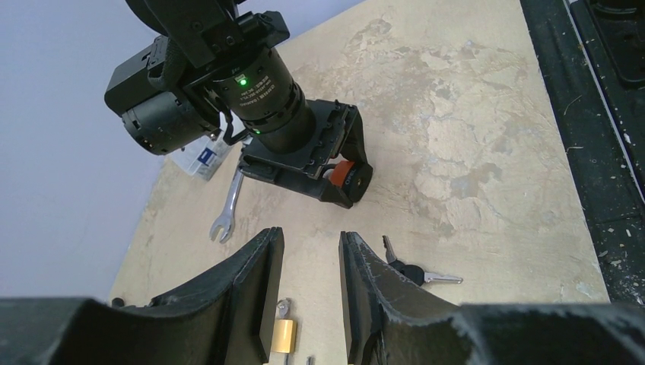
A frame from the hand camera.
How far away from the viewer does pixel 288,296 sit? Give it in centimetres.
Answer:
Roughly 37 cm from the viewpoint.
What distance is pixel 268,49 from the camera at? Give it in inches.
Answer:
Estimated at 9 in.
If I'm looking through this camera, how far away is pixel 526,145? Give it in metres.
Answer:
I'd say 0.30 m.
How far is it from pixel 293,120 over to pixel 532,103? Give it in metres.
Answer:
0.23 m or so.
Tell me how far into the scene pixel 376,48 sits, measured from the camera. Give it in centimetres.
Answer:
49 cm, roughly.
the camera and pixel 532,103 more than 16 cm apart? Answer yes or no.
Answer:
Yes.
